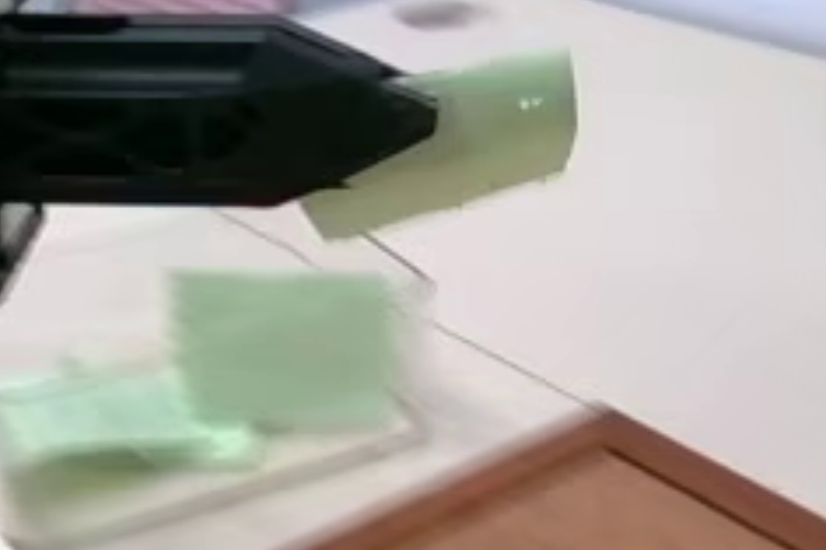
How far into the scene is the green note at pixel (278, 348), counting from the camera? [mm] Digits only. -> 435
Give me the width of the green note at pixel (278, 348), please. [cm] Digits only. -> 7
